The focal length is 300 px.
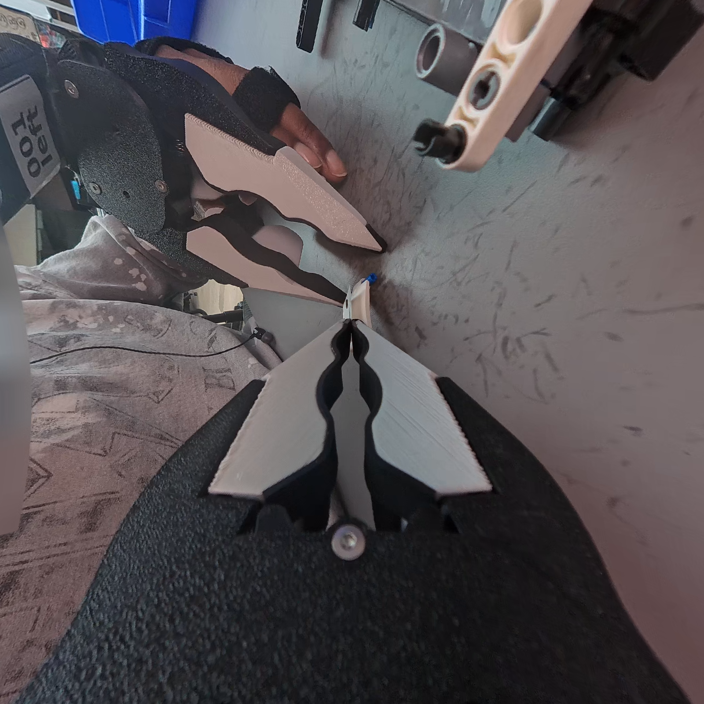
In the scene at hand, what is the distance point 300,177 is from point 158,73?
6.5 cm

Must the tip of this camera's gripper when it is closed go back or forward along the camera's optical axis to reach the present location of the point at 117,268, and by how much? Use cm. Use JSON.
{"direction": "forward", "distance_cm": 19.1}

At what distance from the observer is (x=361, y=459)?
0.216 m

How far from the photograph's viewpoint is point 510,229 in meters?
0.105

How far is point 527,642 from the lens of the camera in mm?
41

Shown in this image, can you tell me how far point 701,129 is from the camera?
0.068 m

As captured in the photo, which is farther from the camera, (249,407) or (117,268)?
(117,268)

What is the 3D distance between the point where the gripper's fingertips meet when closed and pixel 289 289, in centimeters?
4.9

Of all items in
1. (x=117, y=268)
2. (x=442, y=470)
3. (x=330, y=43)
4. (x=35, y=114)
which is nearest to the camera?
(x=442, y=470)

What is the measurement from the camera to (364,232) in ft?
0.485

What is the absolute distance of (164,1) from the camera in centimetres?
29.0

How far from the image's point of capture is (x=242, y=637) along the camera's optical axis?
0.135 feet

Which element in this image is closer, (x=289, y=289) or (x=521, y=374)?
(x=521, y=374)

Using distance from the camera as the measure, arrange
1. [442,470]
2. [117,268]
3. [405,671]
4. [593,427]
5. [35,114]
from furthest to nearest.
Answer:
[117,268], [35,114], [593,427], [442,470], [405,671]

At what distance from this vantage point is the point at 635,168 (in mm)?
78

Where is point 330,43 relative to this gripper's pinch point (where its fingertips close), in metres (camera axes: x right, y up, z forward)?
(-0.012, 0.154, 0.009)

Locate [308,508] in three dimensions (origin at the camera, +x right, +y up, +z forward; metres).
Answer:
(-0.011, -0.039, 0.074)

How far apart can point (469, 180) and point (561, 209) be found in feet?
0.120

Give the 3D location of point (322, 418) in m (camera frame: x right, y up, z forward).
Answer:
(-0.008, -0.018, 0.081)

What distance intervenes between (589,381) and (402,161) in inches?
4.69

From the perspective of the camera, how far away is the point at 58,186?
4119mm

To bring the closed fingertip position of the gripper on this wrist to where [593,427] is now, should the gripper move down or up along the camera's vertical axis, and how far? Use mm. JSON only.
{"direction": "down", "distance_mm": 39}

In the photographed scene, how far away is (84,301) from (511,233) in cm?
40.1

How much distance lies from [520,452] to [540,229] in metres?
0.073

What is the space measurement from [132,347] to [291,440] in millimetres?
294

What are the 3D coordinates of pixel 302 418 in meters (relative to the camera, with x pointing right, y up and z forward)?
(-0.014, -0.018, 0.082)

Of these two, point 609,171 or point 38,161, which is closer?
point 609,171
